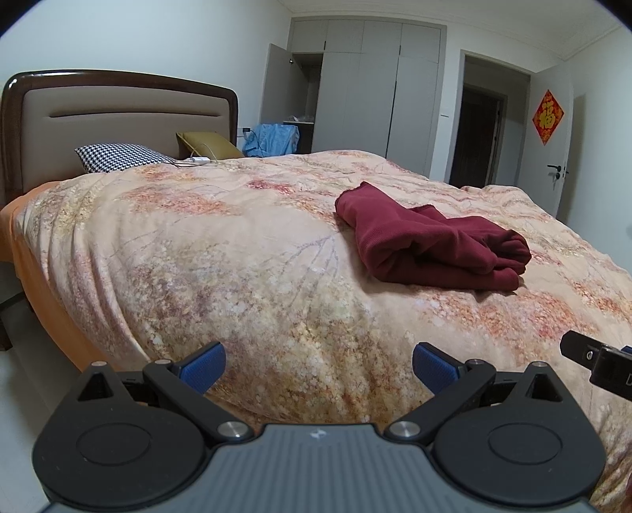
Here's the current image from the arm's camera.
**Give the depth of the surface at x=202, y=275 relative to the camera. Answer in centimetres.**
30.1 centimetres

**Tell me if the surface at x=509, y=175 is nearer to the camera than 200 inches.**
yes

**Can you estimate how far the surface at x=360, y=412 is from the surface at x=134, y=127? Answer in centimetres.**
174.7 centimetres

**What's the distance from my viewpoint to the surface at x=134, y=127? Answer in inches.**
48.9 inches

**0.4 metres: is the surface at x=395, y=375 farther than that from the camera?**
no

